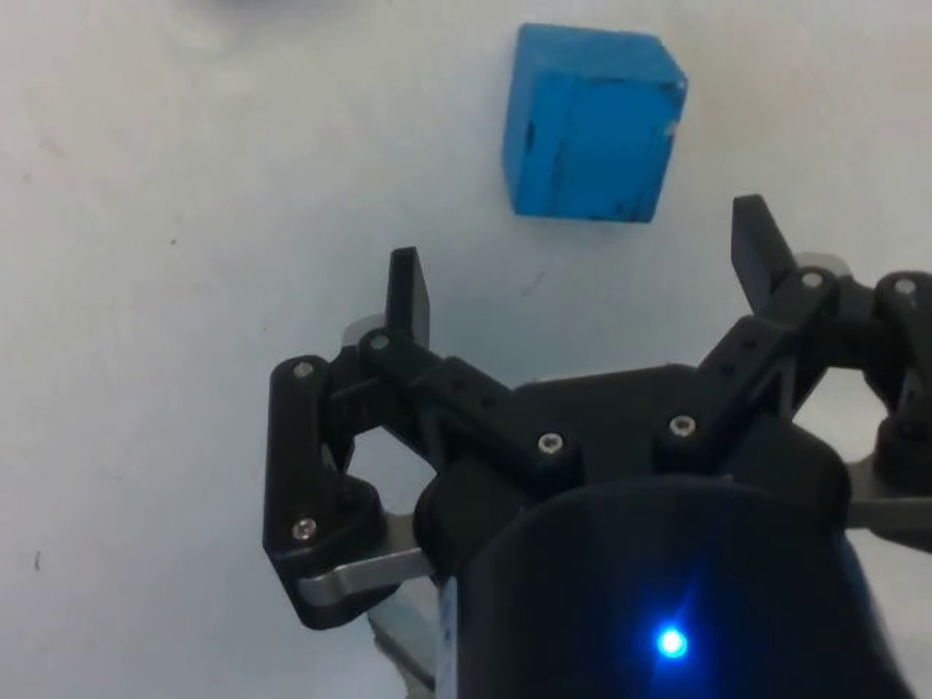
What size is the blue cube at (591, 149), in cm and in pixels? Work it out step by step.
Actual size ~ 6.6 cm
Edges: (585, 217), (603, 30)
Size in the image = sqrt((603 - 585)**2 + (217 - 30)**2) = 188 px
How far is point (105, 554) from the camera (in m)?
0.46
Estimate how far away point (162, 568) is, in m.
0.47
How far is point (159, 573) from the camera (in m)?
0.47
